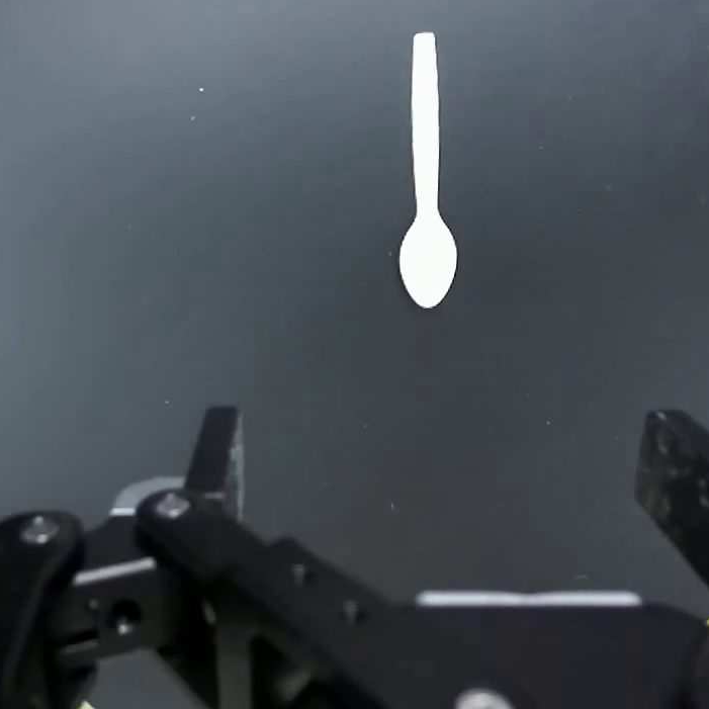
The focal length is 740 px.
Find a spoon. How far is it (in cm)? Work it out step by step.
Position in the image: (430, 242)
Opposite edges: (428, 32), (428, 307)
Size in pixels = 307 − 32 = 275 px
Physical size ≈ 14.8 cm
Depth = focal length × physical size ÷ size in pixels = 740 × 14.8 ÷ 275 = 39.8 cm
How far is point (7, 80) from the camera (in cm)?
39.7
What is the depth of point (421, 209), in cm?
41.5
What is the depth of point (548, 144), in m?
0.400
